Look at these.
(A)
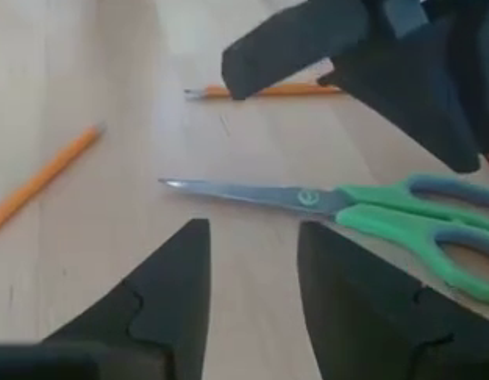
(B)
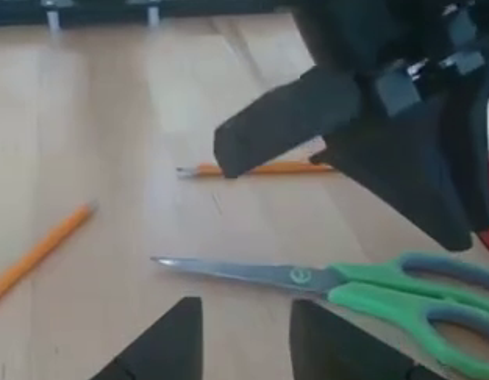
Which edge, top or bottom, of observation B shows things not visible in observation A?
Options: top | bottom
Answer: top
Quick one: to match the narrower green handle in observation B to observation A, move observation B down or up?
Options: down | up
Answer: up
